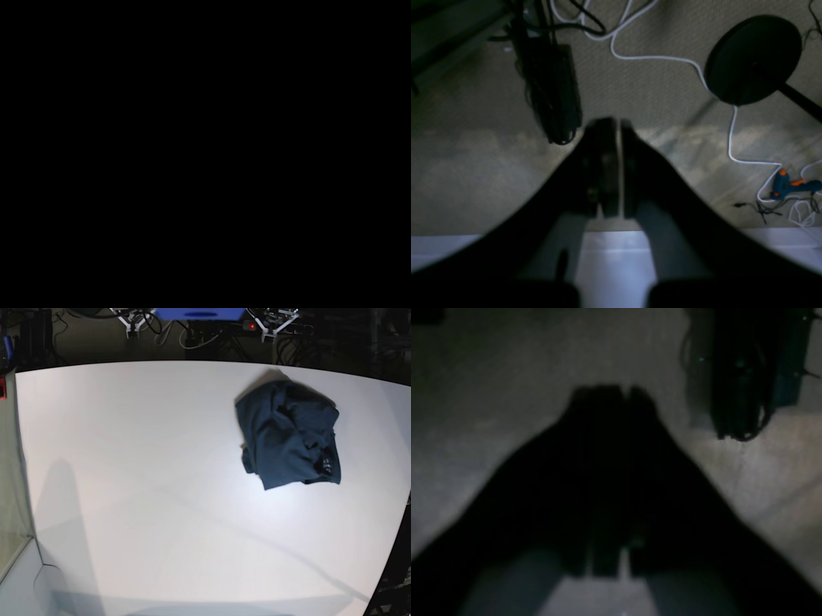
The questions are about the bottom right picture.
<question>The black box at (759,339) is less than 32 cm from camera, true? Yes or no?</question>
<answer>no</answer>
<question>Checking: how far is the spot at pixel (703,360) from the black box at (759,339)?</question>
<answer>about 9.7 cm</answer>
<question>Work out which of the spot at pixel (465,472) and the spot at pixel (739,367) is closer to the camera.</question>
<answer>the spot at pixel (739,367)</answer>
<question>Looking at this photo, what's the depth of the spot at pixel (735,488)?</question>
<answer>about 85.5 cm</answer>
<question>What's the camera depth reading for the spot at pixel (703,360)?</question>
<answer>about 67.5 cm</answer>
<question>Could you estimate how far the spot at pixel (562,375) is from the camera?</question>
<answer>about 69.3 cm</answer>
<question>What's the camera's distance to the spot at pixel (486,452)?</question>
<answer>about 79.4 cm</answer>
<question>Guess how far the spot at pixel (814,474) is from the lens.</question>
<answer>about 83.4 cm</answer>
